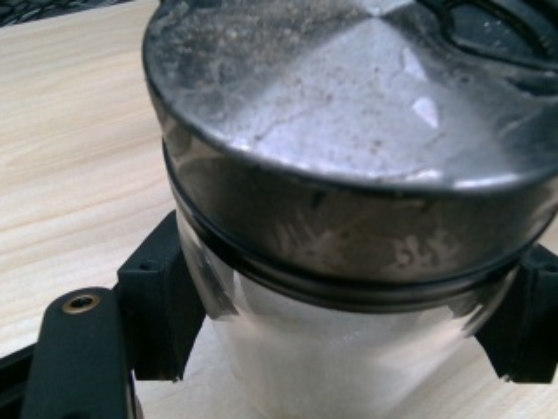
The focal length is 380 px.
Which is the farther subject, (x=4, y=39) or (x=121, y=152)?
(x=4, y=39)

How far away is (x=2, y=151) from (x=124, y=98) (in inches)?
3.45

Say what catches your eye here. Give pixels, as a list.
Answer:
- white-powder jar [379,175]

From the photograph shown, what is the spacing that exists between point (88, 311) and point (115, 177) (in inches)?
7.54

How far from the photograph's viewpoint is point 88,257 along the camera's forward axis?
0.669ft

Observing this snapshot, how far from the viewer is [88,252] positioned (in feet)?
0.675

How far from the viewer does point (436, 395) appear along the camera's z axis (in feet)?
0.511

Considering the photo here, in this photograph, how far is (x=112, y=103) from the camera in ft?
0.947

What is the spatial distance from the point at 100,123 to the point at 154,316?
0.787 ft

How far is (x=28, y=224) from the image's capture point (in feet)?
0.718

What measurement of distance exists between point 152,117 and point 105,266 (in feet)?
0.402

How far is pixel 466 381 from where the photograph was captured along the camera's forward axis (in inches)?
6.24

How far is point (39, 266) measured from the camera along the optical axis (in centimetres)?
20.2

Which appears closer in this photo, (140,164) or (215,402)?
(215,402)

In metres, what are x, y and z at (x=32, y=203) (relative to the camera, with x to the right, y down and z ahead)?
(-0.146, -0.004, 0.229)

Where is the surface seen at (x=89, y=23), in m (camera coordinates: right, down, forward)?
(-0.180, -0.177, 0.367)

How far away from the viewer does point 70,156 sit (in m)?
0.254
